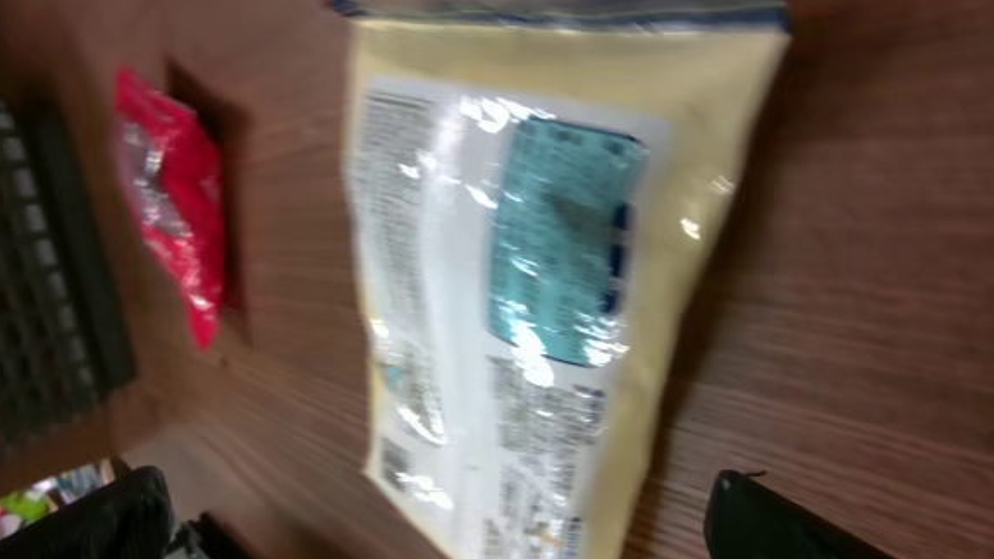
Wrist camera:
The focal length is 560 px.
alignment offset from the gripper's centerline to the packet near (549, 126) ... 27 mm to the right / 51 mm up
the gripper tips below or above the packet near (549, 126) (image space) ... below
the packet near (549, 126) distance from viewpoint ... 136 mm
